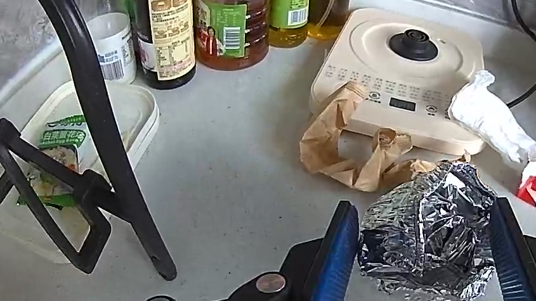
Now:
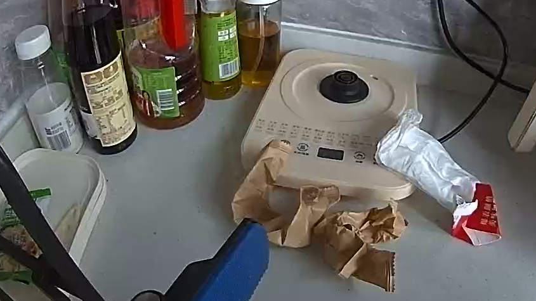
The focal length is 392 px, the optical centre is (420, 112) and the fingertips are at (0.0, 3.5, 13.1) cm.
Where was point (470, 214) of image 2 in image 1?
out of view
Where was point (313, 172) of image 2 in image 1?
[384, 120]
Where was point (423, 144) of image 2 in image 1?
[493, 105]
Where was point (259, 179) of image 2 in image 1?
[329, 121]
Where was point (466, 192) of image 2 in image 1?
[532, 155]
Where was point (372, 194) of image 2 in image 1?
[443, 147]
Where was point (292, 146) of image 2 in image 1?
[365, 92]
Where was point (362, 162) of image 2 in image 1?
[434, 115]
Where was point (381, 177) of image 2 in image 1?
[453, 130]
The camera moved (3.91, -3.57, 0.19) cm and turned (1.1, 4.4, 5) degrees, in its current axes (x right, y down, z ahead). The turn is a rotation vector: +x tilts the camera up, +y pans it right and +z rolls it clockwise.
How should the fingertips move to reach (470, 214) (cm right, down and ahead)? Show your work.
In image 1: out of view, so can't triangulate
Estimated depth ≈ 35.0 cm
Right of the camera ≈ 4.6 cm
Down from the camera ≈ 9.4 cm
From the fingertips = (right, down, depth) - fingertips = (4.6, 9.4, 35.0) - (0.0, 3.5, 13.1) = (4.6, 5.9, 21.9) cm
Is that point where the fingertips would close? no
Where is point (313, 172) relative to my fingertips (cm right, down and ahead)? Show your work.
In image 1: (384, 120)
Lens distortion: too large to triangulate
Estimated depth ≈ 32.8 cm
Right of the camera ≈ -9.3 cm
Down from the camera ≈ 5.2 cm
From the fingertips = (right, down, depth) - fingertips = (-9.3, 5.2, 32.8) - (0.0, 3.5, 13.1) = (-9.3, 1.7, 19.7) cm
Is that point where the fingertips would close? no
